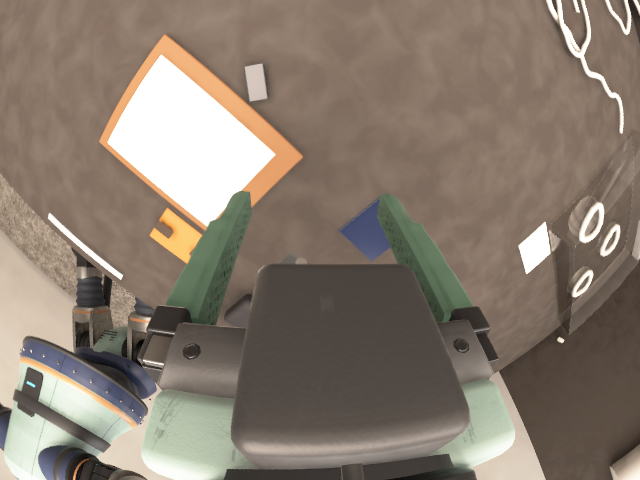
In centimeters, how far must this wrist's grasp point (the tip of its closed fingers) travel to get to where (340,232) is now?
18.8

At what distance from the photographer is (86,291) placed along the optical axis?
61.1cm

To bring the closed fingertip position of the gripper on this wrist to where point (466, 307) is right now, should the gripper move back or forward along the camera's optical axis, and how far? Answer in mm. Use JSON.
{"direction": "back", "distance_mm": 85}

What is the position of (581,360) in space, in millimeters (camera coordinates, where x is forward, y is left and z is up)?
(521, -877, -404)

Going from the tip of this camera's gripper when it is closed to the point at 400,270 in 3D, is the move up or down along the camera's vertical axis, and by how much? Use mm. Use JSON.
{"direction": "down", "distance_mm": 29}

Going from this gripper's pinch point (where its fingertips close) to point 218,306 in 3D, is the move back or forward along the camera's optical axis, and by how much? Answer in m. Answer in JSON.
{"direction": "back", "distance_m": 0.070}

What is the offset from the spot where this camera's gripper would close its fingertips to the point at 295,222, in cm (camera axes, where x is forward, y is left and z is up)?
(17.3, 2.8, -0.1)

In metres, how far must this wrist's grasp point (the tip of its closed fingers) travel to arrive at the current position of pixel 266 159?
0.147

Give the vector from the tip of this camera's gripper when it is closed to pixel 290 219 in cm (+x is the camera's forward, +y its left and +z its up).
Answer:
(17.0, 3.5, 0.3)

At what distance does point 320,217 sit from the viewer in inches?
13.37

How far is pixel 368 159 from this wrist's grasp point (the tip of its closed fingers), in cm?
16.4

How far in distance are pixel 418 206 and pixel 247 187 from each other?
0.222m

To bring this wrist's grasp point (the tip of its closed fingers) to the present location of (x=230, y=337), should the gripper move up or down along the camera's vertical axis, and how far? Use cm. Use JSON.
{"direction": "down", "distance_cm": 4.7}

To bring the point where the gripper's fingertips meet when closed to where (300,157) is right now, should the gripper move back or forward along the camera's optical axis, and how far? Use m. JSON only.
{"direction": "forward", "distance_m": 0.122}

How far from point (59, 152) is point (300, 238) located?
388mm

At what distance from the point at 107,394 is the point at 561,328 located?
1.337m

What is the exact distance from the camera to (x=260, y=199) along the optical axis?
1.046ft

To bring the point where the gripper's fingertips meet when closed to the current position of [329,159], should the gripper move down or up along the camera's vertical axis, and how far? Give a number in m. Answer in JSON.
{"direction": "up", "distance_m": 0.070}

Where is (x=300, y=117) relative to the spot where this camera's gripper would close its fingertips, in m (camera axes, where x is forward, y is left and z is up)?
(0.102, 0.018, 0.110)

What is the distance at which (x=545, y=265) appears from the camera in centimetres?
44.3
